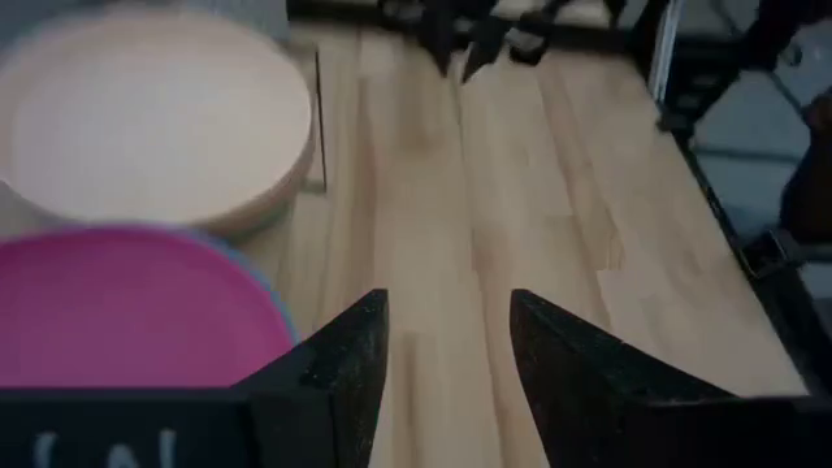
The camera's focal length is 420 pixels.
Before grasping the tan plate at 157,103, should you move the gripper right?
no
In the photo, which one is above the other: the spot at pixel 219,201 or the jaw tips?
the spot at pixel 219,201
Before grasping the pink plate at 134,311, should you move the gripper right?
no
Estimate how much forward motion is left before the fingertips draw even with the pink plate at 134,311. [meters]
0.080 m
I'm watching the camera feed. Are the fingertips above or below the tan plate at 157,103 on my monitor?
below
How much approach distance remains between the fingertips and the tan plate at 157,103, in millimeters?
187 mm
